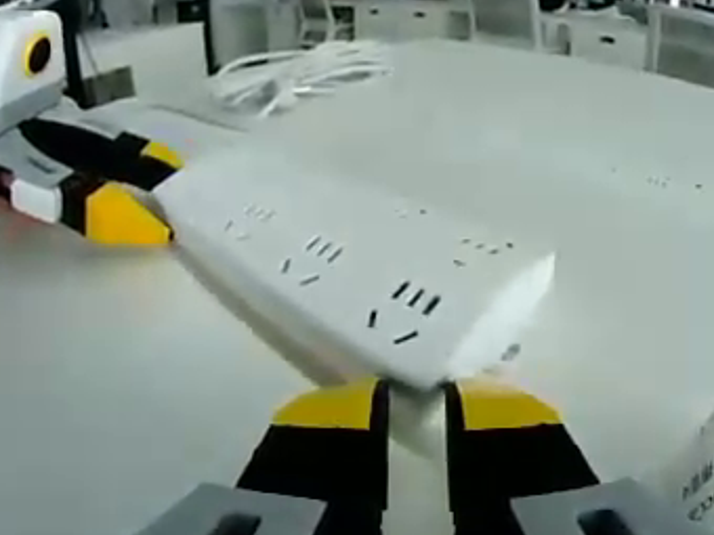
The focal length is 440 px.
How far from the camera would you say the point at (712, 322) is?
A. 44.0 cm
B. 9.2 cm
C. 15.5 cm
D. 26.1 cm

C

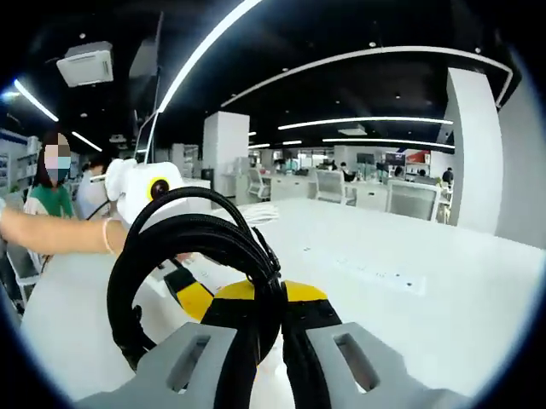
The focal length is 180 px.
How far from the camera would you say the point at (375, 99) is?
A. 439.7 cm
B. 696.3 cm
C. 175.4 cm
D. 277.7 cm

D

